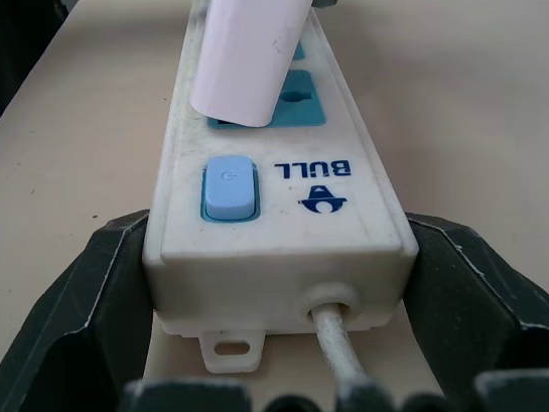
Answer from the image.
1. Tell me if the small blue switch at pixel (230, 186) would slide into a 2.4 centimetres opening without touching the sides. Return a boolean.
True
